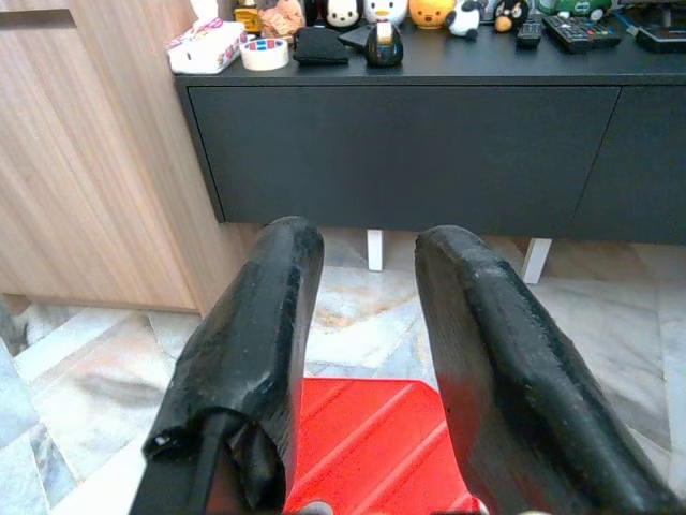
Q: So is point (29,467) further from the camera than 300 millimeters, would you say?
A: Yes
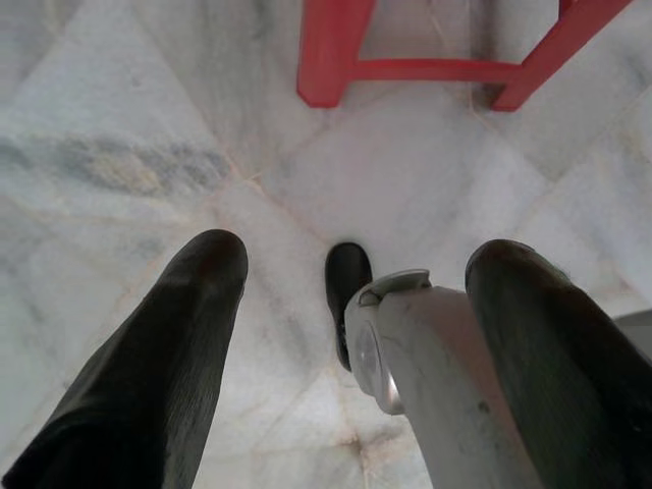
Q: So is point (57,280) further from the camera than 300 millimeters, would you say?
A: Yes
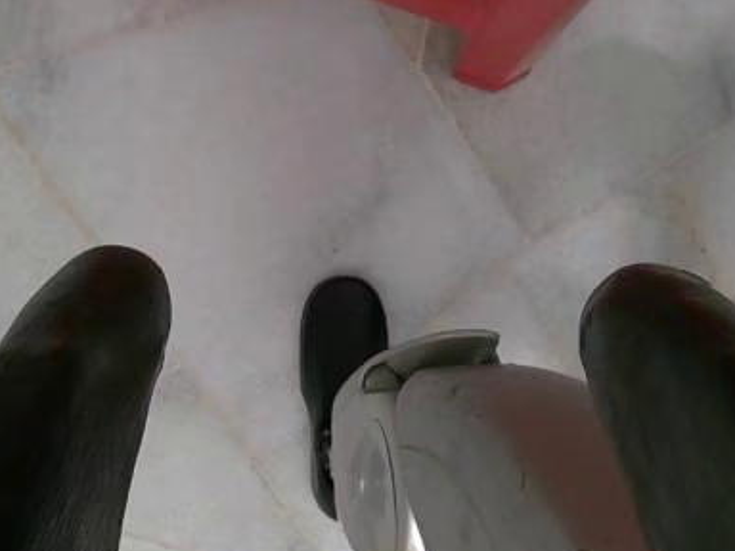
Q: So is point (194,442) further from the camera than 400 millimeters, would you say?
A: Yes
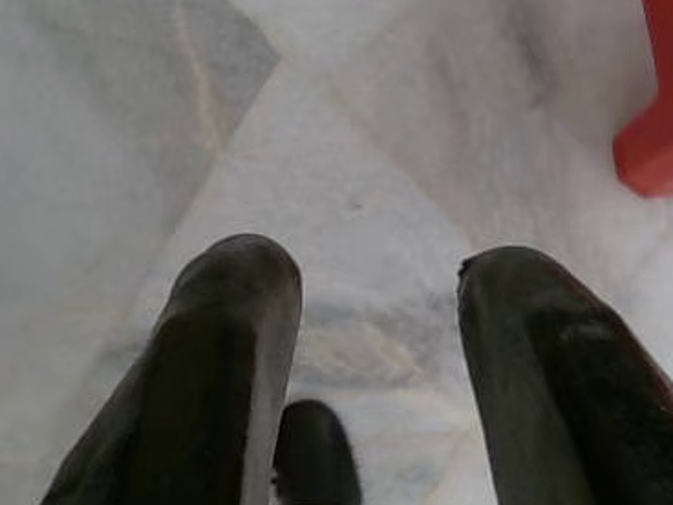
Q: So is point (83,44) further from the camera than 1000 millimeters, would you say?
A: No
